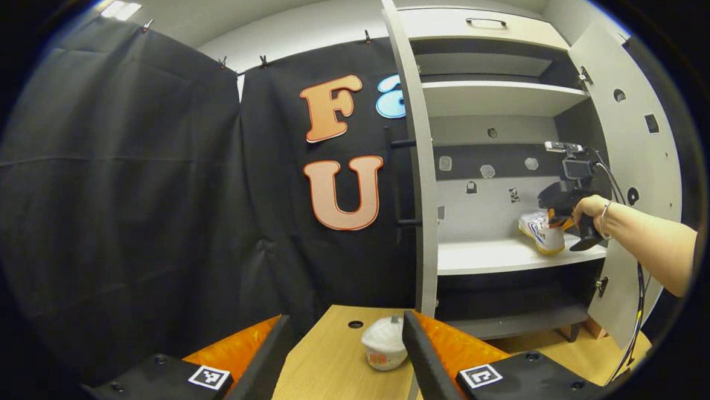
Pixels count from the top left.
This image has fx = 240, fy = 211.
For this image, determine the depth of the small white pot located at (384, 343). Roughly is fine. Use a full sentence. Relative to the camera, the small white pot located at (384, 343) sits at a depth of 44 centimeters.
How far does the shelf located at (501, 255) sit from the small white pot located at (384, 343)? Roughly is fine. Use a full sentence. The actual distance between the small white pot located at (384, 343) and the shelf located at (501, 255) is close to 35 centimeters.
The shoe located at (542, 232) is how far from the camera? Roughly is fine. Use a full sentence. From the viewpoint of this photo, the shoe located at (542, 232) is 44 centimeters away.
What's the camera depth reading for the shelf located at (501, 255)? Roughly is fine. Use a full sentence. The shelf located at (501, 255) appears at a camera distance of 47 centimeters.
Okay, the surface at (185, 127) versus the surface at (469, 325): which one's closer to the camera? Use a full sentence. Looking at the surface at (185, 127) and the surface at (469, 325), what sits nearer the lens is the surface at (469, 325).
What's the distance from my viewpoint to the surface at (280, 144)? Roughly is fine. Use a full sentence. The estimated depth of the surface at (280, 144) from the camera is 93 centimeters.
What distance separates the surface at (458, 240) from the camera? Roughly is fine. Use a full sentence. Relative to the camera, the surface at (458, 240) sits at a depth of 66 centimeters.
